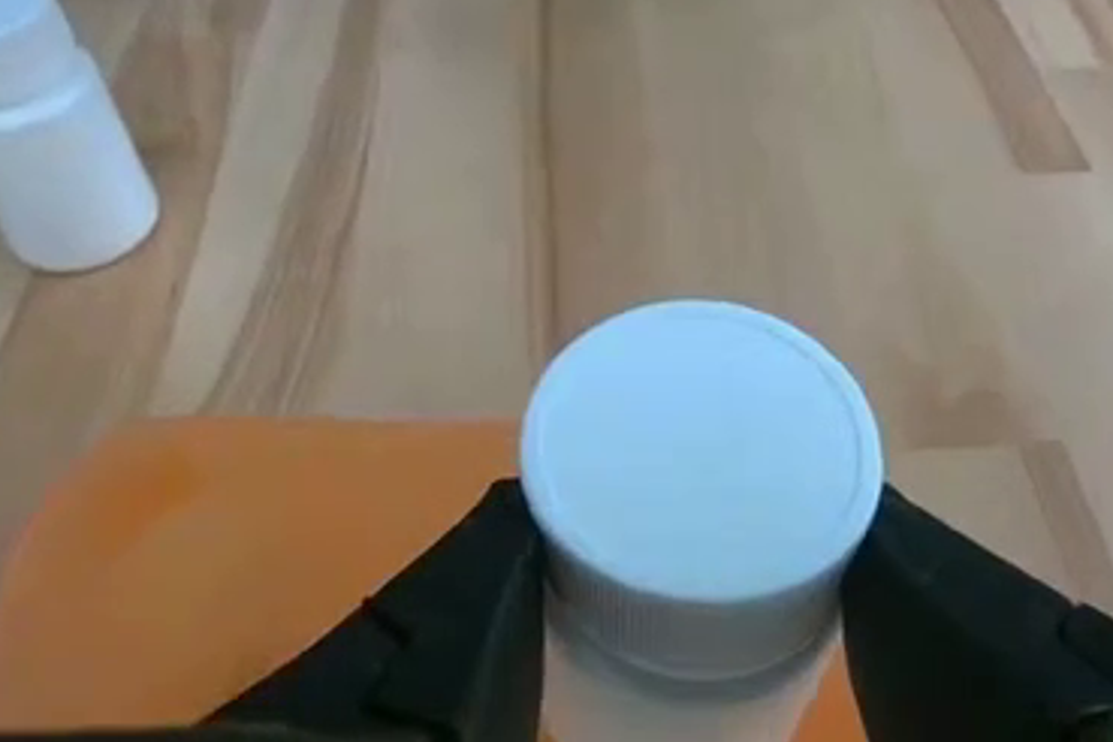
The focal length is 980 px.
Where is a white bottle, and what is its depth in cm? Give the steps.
Location: (701, 432)
Edge pixels: (550, 556), (849, 556)
Apparent size = 849 - 550 = 299 px
True size ~ 2.7 cm
Depth = focal length * true size / apparent size = 980 * 2.7 / 299 = 8.8 cm
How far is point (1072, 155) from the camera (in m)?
0.300
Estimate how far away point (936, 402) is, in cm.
24.1
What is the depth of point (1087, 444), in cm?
23.4
